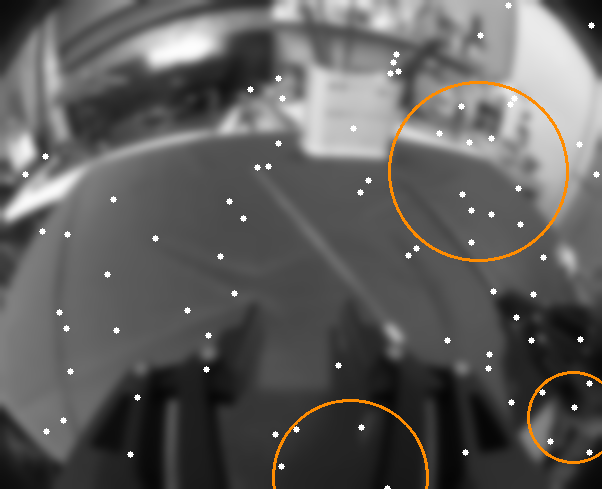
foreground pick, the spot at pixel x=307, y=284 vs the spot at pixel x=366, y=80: the spot at pixel x=307, y=284
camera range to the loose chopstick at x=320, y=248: 19.6 cm
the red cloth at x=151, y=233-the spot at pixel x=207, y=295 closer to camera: the spot at pixel x=207, y=295
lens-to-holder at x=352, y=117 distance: 27.6 cm
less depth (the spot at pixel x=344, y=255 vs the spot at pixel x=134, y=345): the spot at pixel x=134, y=345
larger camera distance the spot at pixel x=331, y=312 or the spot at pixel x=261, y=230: the spot at pixel x=261, y=230
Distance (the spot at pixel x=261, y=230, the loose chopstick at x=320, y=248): 5.6 cm
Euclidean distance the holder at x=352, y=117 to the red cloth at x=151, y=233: 29.0 cm
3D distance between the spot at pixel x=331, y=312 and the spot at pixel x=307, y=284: 2.8 cm
